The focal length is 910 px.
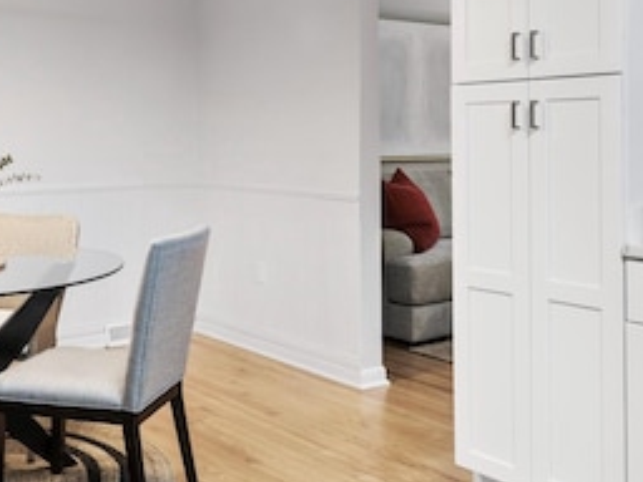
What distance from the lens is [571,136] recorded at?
2.69 metres

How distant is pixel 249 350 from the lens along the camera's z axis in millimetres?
5045

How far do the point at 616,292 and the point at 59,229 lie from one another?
215cm

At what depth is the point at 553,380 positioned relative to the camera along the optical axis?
9.27 feet

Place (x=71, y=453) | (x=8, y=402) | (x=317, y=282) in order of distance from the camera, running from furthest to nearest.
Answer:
(x=317, y=282)
(x=71, y=453)
(x=8, y=402)

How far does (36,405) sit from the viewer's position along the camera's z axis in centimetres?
267

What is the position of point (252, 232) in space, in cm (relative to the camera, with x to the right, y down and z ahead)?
(-39, -6, 501)

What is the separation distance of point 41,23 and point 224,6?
105 centimetres

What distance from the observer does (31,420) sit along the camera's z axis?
10.6 feet

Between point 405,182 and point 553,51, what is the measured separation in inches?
111

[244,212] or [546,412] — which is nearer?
[546,412]

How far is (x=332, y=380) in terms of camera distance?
4.50 metres

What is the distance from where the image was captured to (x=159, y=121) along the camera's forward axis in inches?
206

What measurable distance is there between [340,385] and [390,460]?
0.99 meters

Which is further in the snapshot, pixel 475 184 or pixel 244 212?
pixel 244 212

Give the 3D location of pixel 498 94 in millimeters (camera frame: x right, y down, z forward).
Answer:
(551, -467, 2868)

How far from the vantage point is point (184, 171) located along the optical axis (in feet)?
17.5

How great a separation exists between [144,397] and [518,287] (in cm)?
118

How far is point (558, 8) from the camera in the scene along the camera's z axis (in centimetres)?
268

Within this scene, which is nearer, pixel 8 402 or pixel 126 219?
pixel 8 402

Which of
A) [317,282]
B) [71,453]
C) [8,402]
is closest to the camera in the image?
[8,402]

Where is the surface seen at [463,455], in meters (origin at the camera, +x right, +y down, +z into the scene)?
(0.45, 0.69, 3.10)

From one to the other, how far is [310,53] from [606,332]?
7.72ft
